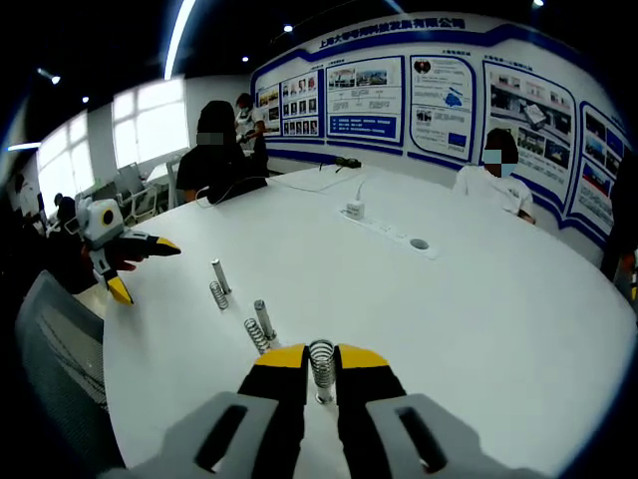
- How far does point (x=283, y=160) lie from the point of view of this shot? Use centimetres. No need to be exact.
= 374
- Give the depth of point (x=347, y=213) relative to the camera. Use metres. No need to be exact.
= 0.49
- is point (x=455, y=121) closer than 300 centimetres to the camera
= yes
